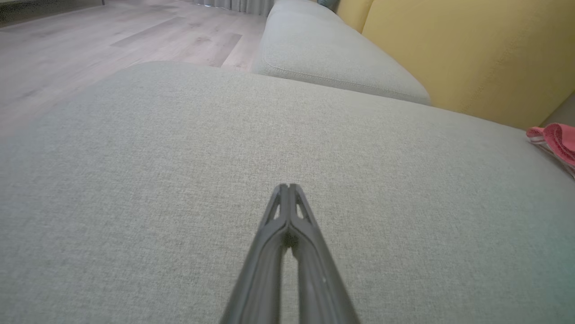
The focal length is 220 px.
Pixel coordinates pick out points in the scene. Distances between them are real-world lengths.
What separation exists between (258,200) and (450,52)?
32.37 inches

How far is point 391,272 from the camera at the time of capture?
0.563 feet

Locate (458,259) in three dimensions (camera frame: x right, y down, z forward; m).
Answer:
(0.151, 0.077, 0.187)

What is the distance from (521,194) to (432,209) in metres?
0.155

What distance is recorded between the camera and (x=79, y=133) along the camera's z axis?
0.720ft

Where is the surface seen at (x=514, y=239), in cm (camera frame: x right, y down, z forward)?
(23.1, 6.9, 21.2)

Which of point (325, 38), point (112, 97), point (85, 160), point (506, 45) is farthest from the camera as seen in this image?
point (325, 38)

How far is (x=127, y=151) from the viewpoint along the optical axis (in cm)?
20.7

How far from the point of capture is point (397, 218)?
0.670 ft

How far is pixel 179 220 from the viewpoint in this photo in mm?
169

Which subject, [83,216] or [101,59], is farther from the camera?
[101,59]

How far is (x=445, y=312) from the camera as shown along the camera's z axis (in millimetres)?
160

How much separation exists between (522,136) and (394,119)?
333mm

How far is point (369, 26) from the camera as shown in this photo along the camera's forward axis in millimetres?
1324

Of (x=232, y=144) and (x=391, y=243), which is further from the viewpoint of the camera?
(x=232, y=144)

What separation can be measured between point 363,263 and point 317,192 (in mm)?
72

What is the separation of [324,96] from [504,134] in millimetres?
367

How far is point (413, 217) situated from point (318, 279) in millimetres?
186

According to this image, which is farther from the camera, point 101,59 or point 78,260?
point 101,59

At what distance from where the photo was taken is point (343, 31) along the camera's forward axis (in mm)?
1053

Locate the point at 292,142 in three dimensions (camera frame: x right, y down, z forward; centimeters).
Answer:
(0.6, -3.4, 25.5)

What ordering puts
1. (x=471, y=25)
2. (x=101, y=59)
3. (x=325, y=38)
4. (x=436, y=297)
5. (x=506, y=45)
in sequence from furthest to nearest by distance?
1. (x=101, y=59)
2. (x=325, y=38)
3. (x=471, y=25)
4. (x=506, y=45)
5. (x=436, y=297)

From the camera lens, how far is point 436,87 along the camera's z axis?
0.710m
